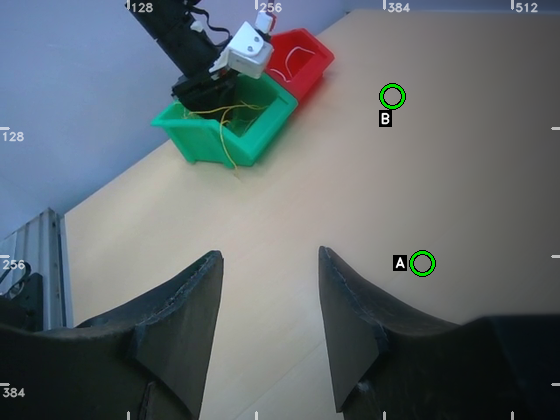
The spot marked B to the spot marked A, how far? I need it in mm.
roughly 254 mm
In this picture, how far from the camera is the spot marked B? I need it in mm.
roughly 444 mm
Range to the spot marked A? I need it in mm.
roughly 278 mm
